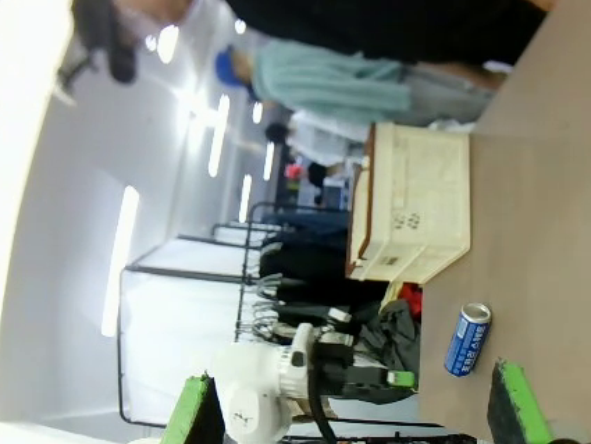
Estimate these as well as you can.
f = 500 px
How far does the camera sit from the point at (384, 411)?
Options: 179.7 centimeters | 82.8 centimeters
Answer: 179.7 centimeters
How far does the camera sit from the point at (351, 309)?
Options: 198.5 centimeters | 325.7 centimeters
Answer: 198.5 centimeters
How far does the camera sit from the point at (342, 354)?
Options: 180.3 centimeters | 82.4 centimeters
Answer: 82.4 centimeters
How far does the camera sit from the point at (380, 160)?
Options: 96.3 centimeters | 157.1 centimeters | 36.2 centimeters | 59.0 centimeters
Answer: 96.3 centimeters
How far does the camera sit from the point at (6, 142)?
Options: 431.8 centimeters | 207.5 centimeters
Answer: 207.5 centimeters
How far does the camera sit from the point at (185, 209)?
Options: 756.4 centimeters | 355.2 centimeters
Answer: 355.2 centimeters
